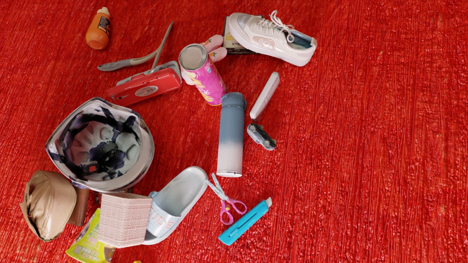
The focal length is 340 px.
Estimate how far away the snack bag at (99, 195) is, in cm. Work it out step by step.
Endpoints: (94, 197), (133, 192)
Real span ≈ 10.5 cm
Span in pixels = √((133 − 94)² + (197 − 192)²) = 39 px
Depth = focal length × real span / span in pixels = 340 × 10.5 / 39 = 91.5 cm
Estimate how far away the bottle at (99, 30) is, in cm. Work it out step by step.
Endpoints: (103, 6), (100, 49)
Real span ≈ 13.6 cm
Span in pixels = √((103 − 100)² + (49 − 6)²) = 43 px
Depth = focal length × real span / span in pixels = 340 × 13.6 / 43 = 107.5 cm
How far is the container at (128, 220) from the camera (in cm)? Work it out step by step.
Endpoints: (124, 192), (124, 247)
Real span ≈ 12.8 cm
Span in pixels = 247 − 192 = 55 px
Depth = focal length × real span / span in pixels = 340 × 12.8 / 55 = 79.1 cm
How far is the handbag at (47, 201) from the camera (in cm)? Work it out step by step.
Endpoints: (62, 175), (33, 232)
Real span ≈ 16.5 cm
Span in pixels = √((62 − 33)² + (232 − 175)²) = 64 px
Depth = focal length × real span / span in pixels = 340 × 16.5 / 64 = 87.7 cm
